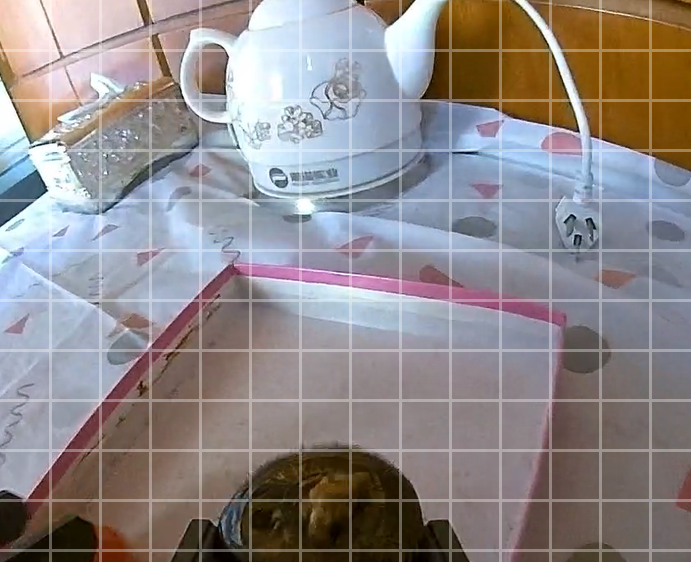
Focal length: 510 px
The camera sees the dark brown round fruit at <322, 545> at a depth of 3.6 inches.
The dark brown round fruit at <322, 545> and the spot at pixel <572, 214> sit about 10.7 inches from each other.
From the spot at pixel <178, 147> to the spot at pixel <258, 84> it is 10.4 inches.
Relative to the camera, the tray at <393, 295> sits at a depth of 10.0 inches.
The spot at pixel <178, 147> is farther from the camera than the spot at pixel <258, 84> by 8.9 inches.
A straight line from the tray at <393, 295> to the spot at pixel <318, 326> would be 1.8 inches long.
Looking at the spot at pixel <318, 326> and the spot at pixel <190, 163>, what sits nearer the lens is the spot at pixel <318, 326>.
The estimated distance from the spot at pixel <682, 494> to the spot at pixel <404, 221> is 9.9 inches.
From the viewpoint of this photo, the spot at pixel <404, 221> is 14.1 inches away.
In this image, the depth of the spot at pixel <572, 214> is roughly 11.8 inches.
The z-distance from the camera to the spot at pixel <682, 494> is 6.4 inches.
